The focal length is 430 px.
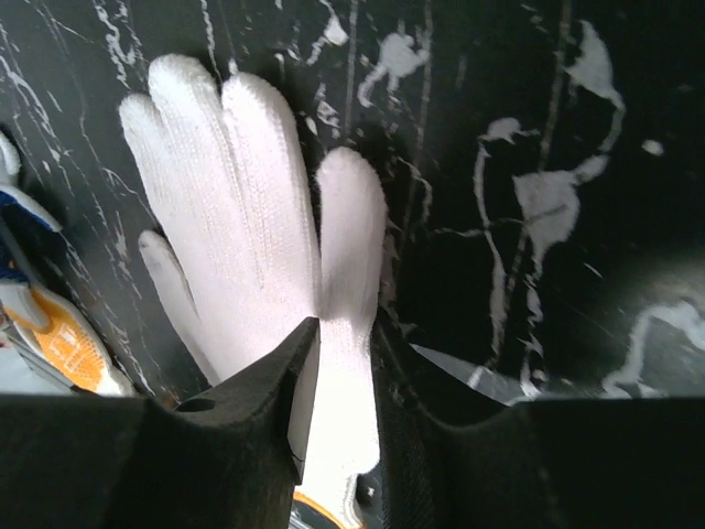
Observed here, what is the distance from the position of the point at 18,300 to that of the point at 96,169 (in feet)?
0.679

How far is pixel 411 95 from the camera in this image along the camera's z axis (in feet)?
0.336

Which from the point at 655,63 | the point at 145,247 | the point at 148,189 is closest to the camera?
the point at 655,63

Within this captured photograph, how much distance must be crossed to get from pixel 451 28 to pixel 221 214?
0.345ft

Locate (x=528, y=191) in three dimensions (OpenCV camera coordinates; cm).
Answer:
(4.0, -1.8, 9.8)

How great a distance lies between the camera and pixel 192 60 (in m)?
0.135

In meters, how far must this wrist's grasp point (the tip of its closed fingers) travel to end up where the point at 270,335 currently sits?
0.052

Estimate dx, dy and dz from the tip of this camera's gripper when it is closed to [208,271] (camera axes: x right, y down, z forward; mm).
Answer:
(-61, -18, 40)

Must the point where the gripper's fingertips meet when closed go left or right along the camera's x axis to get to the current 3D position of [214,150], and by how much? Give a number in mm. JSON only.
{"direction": "left", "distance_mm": 45}

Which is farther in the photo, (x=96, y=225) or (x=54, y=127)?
(x=96, y=225)

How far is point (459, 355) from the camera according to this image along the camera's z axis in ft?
0.447

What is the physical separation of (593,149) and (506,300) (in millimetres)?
45

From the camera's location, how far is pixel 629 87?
0.078 metres

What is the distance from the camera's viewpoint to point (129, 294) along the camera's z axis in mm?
273

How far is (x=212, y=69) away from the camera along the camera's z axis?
0.442 feet

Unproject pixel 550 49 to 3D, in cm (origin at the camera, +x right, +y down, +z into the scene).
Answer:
(3.8, -4.2, 8.2)

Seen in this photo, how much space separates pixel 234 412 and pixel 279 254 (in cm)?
9.2

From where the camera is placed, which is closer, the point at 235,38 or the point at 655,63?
the point at 655,63

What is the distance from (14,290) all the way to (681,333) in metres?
0.414

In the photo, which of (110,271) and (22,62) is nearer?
(22,62)

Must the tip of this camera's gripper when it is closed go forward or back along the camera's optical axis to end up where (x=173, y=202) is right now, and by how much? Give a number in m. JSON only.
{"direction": "forward", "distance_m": 0.029}

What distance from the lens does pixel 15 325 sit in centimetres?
40.9

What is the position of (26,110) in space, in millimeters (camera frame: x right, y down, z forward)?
(-171, -83, 223)

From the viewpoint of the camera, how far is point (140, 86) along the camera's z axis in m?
0.159

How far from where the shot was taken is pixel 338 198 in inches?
4.91

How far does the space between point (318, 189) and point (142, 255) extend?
0.432ft

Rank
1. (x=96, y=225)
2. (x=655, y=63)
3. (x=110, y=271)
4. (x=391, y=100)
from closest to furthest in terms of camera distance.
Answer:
(x=655, y=63)
(x=391, y=100)
(x=96, y=225)
(x=110, y=271)
